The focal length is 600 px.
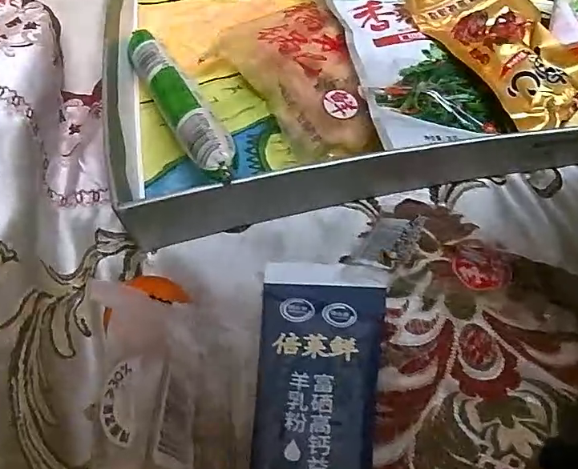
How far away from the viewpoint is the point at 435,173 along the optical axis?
0.812 feet

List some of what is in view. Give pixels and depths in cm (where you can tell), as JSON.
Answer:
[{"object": "painted metal tray", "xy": [452, 175], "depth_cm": 25.1}, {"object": "small orange", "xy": [155, 290]}, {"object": "clear bread packet", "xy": [146, 414]}, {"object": "dark blue sachet", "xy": [315, 462], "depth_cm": 16.8}]

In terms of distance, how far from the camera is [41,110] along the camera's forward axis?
9.95 inches

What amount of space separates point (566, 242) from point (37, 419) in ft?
0.694

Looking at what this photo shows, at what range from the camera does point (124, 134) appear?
26.4 cm

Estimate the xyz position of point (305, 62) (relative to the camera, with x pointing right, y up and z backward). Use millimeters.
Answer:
(5, 76, -254)

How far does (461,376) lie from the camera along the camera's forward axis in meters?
0.193

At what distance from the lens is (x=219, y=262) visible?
23.8cm

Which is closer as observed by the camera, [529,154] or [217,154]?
[217,154]

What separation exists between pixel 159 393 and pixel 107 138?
0.413ft

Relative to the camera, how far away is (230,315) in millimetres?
215

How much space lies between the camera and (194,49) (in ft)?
1.021

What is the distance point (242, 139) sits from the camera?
27.8 cm

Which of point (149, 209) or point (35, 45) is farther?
point (35, 45)

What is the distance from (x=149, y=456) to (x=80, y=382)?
0.227 feet

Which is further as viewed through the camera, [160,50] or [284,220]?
[160,50]

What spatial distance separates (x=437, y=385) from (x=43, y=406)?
0.133 metres

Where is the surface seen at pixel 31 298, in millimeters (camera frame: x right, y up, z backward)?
(-92, -18, -197)
